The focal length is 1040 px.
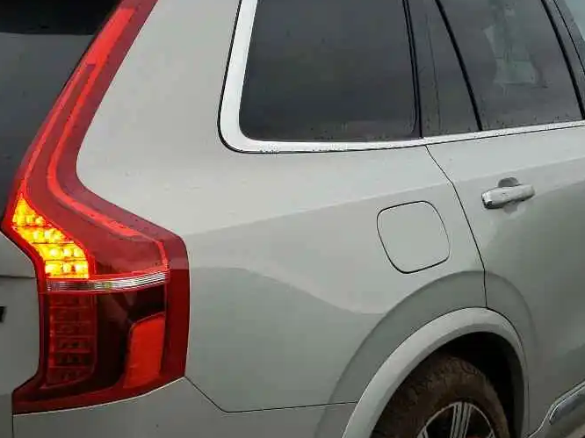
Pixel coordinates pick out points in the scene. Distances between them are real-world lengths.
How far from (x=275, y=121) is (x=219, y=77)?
0.17 meters

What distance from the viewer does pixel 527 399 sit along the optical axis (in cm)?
286

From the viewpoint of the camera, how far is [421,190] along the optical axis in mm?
2425

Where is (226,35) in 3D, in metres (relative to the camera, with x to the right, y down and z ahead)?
(-0.14, -0.38, 2.15)

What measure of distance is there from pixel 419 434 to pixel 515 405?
1.93 ft

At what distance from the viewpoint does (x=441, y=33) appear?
2.86 m

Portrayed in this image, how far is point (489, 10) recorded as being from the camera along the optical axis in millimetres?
3132

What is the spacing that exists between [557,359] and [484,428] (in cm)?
47

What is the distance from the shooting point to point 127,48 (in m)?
1.96

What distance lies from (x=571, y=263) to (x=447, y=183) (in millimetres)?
680

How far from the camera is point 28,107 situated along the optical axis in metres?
1.89

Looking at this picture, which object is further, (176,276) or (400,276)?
(400,276)

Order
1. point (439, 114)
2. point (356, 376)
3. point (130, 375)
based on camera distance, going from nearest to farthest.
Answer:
point (130, 375), point (356, 376), point (439, 114)

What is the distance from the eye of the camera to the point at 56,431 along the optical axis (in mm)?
1761

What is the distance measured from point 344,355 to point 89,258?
1.99 ft

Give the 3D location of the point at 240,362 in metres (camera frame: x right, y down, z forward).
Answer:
(-0.10, 0.26, 1.90)

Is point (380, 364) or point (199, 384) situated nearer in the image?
point (199, 384)

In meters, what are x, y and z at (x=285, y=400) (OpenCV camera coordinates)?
(-0.01, 0.35, 1.98)

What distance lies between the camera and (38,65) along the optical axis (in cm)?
195

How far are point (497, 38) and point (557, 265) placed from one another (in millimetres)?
696

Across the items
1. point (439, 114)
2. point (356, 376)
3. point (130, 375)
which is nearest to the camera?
point (130, 375)

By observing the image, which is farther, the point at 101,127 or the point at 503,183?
the point at 503,183

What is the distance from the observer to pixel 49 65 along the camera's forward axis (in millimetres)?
1944
